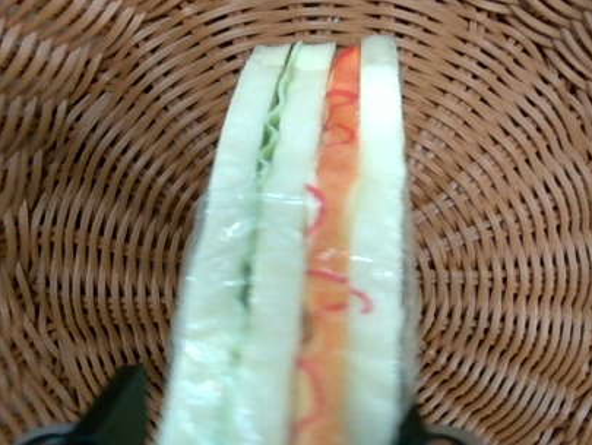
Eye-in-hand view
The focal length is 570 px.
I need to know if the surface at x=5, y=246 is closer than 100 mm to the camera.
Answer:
no
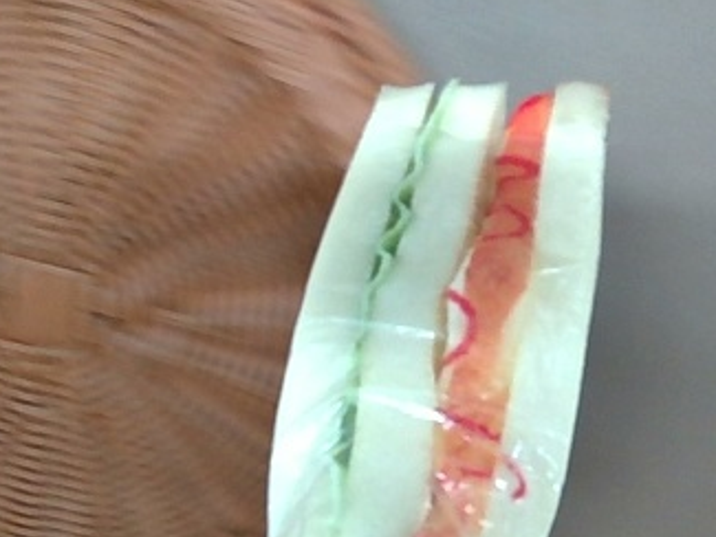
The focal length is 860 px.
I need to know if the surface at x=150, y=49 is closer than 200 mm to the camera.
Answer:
no
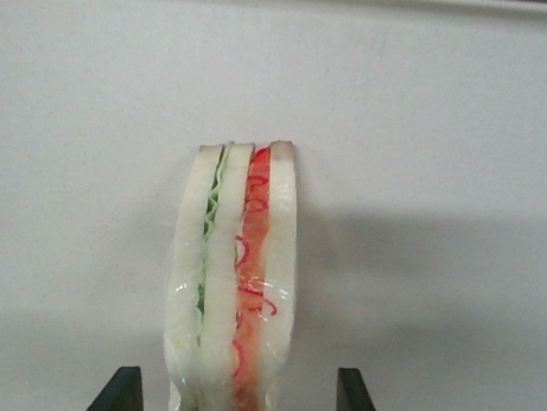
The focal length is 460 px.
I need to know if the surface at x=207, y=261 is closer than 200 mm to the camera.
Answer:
yes
